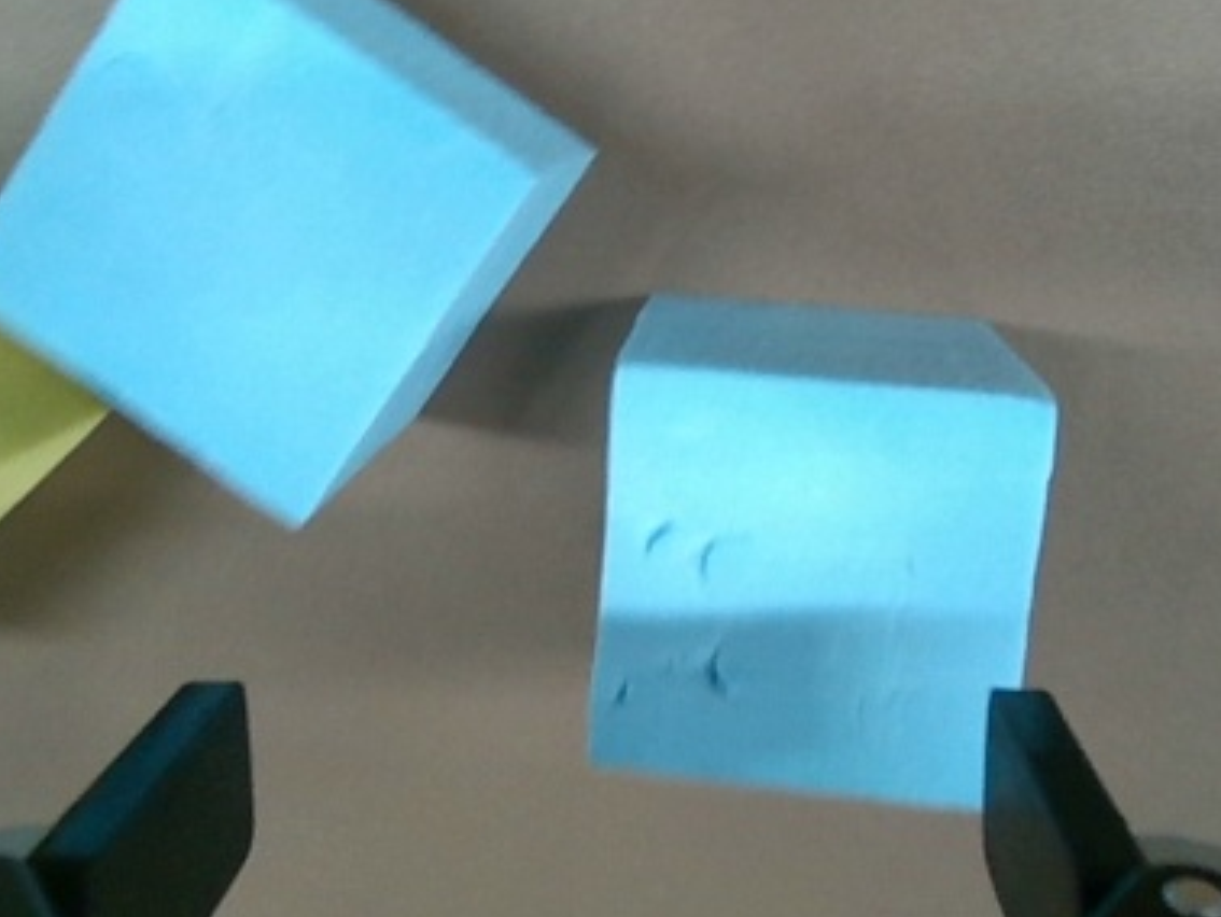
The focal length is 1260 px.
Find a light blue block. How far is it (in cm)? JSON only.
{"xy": [825, 473], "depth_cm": 16.8}
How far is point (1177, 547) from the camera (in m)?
0.228
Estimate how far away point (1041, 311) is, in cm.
22.3
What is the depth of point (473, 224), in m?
0.166
